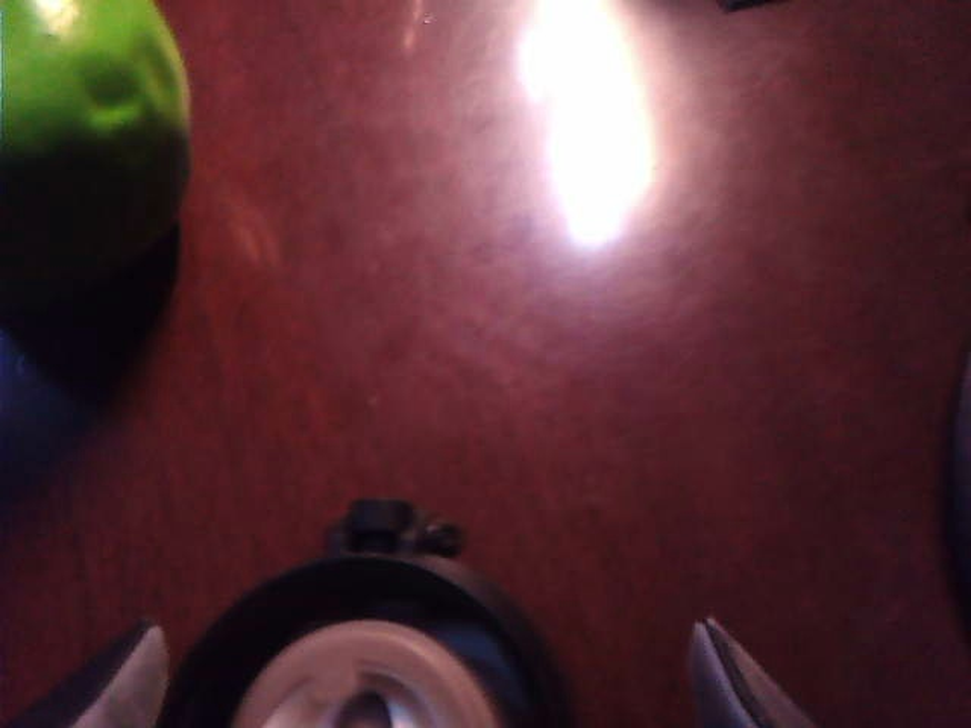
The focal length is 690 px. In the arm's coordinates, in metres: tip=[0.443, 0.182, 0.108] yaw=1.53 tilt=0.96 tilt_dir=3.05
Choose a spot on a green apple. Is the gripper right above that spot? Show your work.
Green apple: at (93, 87)
Where the gripper would land: (431, 632)
Gap right in the picture ≈ -0.064 m
Gap up in the picture ≈ 0.087 m
Picture right, in the arm's axes = (cos(yaw), sin(yaw)) = (cos(1.53), sin(1.53)) = (0.041, 0.999)
Picture up, in the arm's axes = (-sin(yaw), cos(yaw)) = (-0.999, 0.041)
Move = gap right × picture right + gap up × picture up = -0.064 × (0.041, 0.999) + 0.087 × (-0.999, 0.041) = (-0.090, -0.060) m
Target = tip + move = (0.443, 0.182) + (-0.090, -0.060) = (0.353, 0.122) m
Distance to move = √((-0.090)² + (-0.060)²) = 0.108 m
Lined up (within 0.02 m)? 0.108 ≥ 0.02, so no
